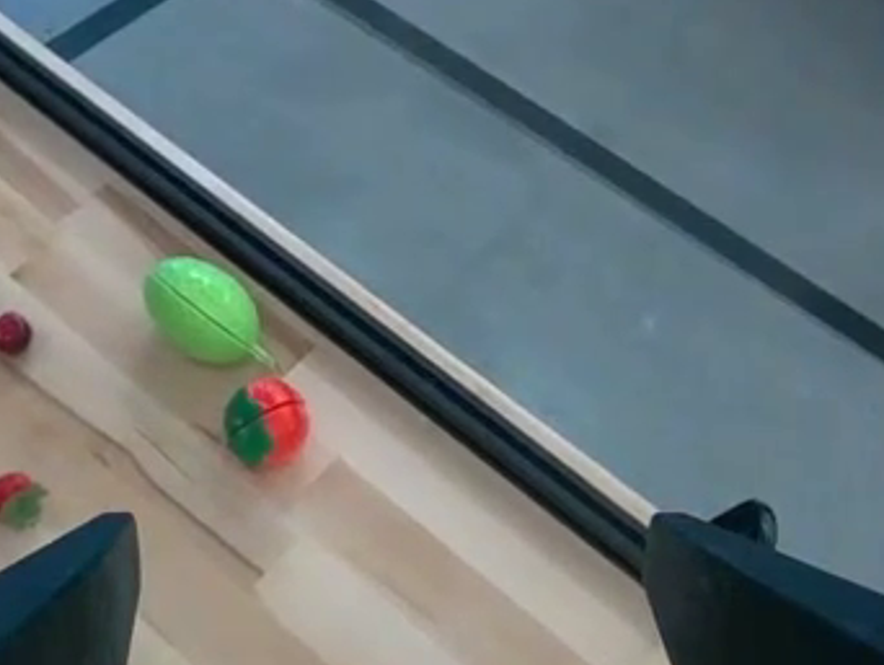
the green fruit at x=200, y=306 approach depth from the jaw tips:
344 millimeters
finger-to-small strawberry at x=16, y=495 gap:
347 millimeters
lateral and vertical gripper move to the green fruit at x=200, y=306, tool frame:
left by 84 millimeters, down by 54 millimeters
